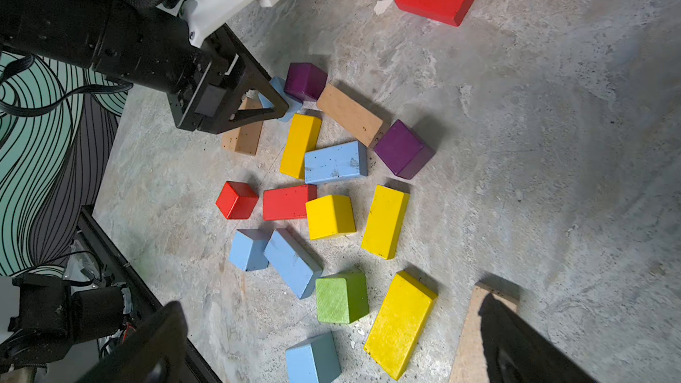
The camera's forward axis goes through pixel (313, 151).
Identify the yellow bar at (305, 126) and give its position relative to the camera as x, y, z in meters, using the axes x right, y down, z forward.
(-0.020, -0.020, 0.296)
